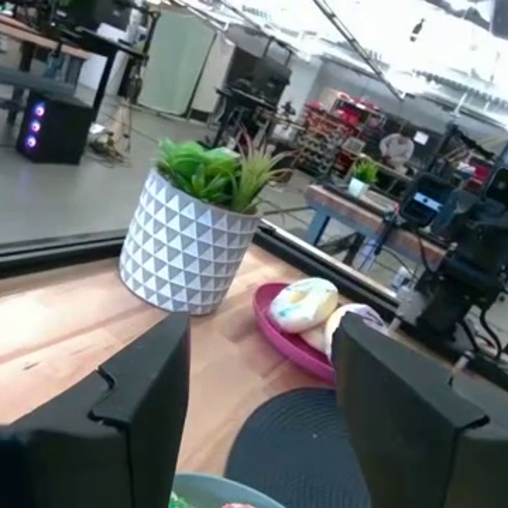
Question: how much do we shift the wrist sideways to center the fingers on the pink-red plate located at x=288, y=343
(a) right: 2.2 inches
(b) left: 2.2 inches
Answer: (a)

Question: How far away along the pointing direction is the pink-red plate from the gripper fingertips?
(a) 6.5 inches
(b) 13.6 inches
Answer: (b)

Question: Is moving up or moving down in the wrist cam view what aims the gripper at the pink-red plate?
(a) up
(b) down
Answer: (b)

